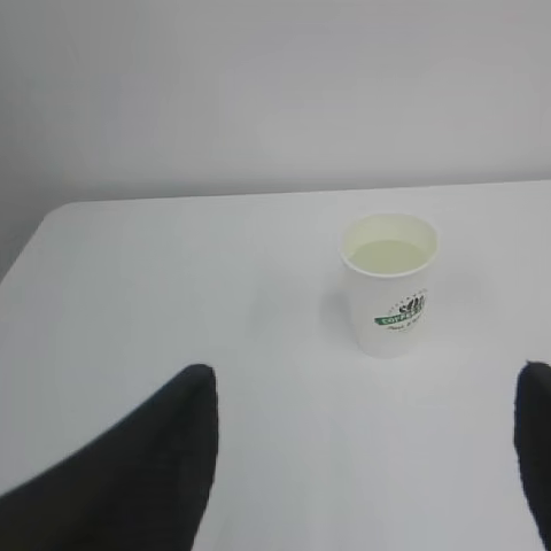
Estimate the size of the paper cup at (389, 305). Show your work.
Real size ≈ 12.4 cm
Opposite edges: (389, 214), (389, 356)
Size in pixels = 356 − 214 = 142 px
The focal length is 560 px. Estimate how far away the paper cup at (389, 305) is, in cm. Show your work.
Distance = focal length × real size ÷ size in pixels = 560 × 12.4 ÷ 142 = 48.9 cm
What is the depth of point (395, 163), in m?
0.725
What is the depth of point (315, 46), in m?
0.616
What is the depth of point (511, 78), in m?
0.648
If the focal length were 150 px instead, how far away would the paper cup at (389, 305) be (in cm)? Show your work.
Distance = focal length × real size ÷ size in pixels = 150 × 12.4 ÷ 142 = 13.1 cm
